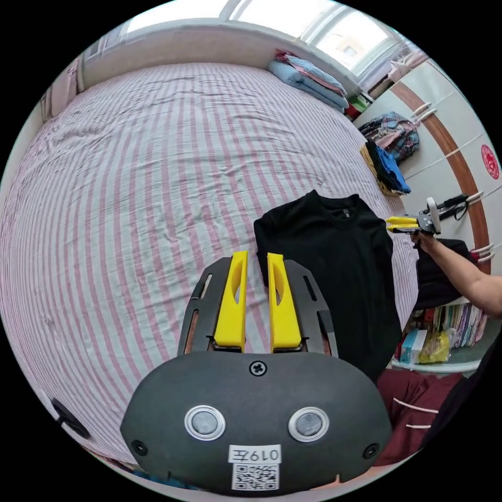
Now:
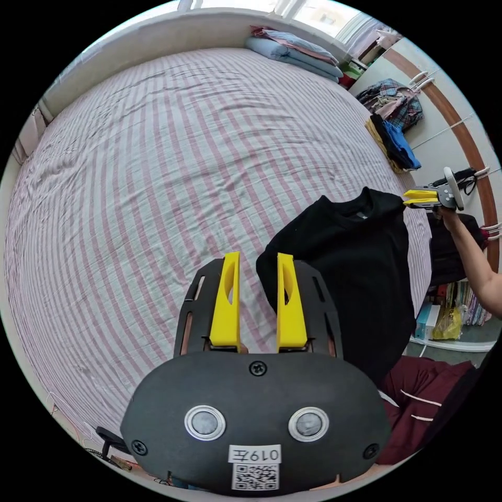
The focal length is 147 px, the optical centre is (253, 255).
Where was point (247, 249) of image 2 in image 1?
[236, 222]
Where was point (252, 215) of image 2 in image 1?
[245, 197]
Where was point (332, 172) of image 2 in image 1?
[321, 180]
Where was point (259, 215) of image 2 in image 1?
[251, 198]
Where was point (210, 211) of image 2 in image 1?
[211, 187]
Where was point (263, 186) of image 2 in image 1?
[258, 178]
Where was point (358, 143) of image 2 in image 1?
[350, 163]
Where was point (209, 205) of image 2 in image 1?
[211, 182]
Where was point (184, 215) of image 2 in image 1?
[188, 186]
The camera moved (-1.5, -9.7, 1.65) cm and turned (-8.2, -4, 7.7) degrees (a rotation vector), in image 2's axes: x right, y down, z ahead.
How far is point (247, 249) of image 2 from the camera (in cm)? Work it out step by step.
Match in image 1: (236, 222)
Lens distortion: small
With the camera's turn undone = (236, 222) rotated by (8.2, 4, -7.7) degrees = (240, 201)
Disparity in y = 201 − 249 = -48 px
Pixels from centre = 201 − 255 = -54 px
Depth = (focal length × move down − pixels from centre × move ahead) / disparity = (147 × (-9.7) − (-54) × 1.65) / (-48) = (-1425.9 − (-89.1)) / (-48) = -1336.8 / (-48) = 27.8 cm
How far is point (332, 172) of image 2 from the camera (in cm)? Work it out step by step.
Match in image 1: (321, 180)
Lens distortion: too large to triangulate
Estimated depth ≈ 34.4 cm
